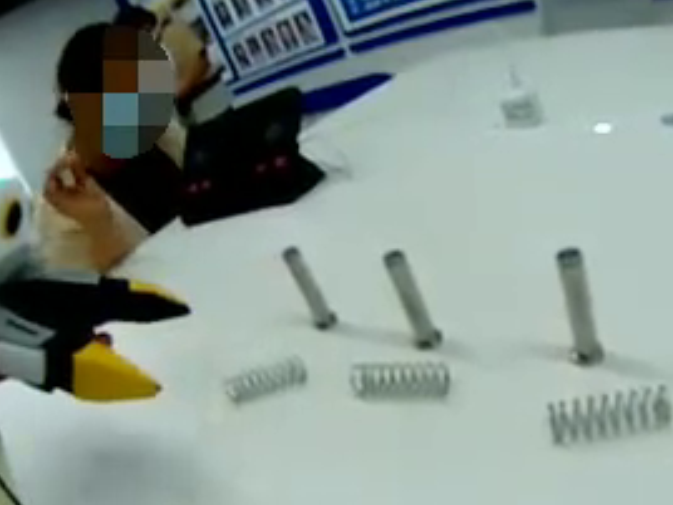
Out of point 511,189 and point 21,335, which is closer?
point 21,335

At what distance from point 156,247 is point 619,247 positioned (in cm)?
62.1

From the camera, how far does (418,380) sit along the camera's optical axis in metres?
0.252

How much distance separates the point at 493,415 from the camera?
0.220 metres

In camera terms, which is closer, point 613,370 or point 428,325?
point 613,370

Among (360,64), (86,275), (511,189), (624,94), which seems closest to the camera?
(86,275)

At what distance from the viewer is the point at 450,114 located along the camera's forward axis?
0.692m

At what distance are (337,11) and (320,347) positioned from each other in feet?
9.364

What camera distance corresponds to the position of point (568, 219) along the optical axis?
0.338 meters

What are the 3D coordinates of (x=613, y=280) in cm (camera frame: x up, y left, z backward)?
(-1.2, -15.3, -26.4)

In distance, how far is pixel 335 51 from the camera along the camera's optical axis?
9.833 feet

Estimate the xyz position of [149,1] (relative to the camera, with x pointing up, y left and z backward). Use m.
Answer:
(2.140, 1.604, -3.895)

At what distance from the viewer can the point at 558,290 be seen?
10.95 inches

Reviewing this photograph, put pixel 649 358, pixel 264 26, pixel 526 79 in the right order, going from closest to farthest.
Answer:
pixel 649 358 < pixel 526 79 < pixel 264 26

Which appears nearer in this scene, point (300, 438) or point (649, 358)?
point (649, 358)

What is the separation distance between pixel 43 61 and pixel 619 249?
4.796m

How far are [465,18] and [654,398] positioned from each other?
98.21 inches

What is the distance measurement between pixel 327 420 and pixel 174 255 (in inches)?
17.85

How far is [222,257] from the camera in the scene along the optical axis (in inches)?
22.03

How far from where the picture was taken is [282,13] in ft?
10.065

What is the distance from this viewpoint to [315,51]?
3.105m

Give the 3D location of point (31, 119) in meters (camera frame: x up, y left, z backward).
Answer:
(1.194, 2.567, -3.812)

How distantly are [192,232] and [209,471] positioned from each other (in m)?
0.482
